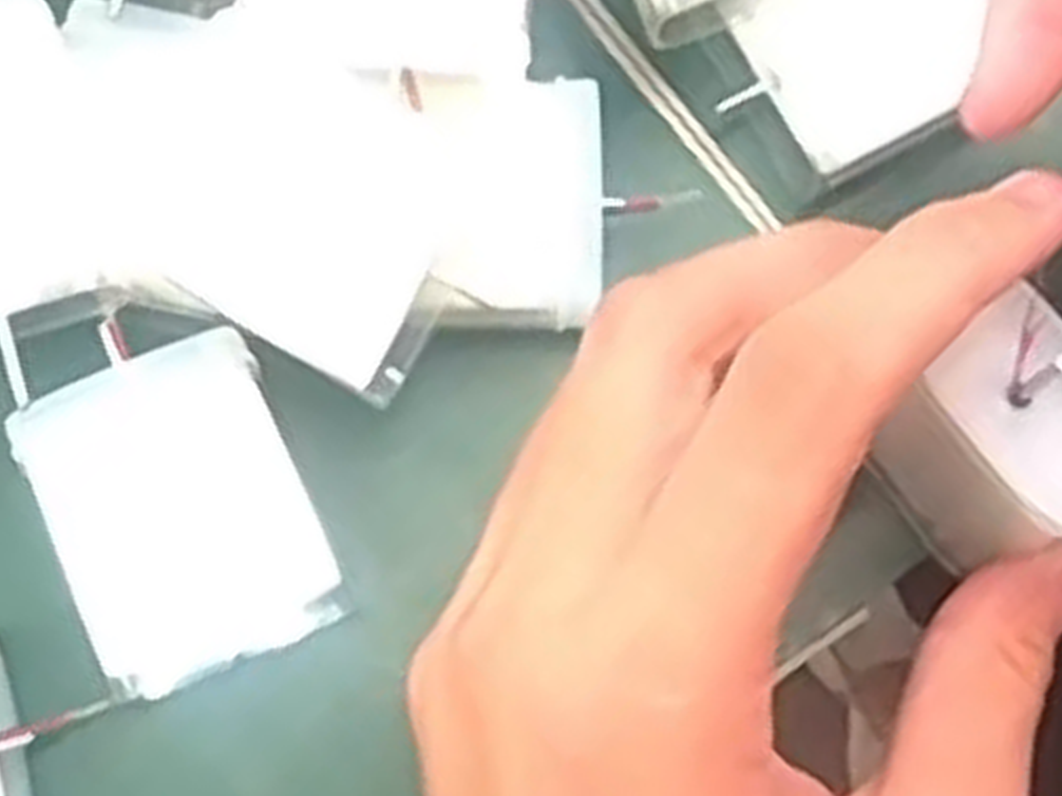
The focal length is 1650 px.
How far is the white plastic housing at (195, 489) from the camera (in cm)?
27.3
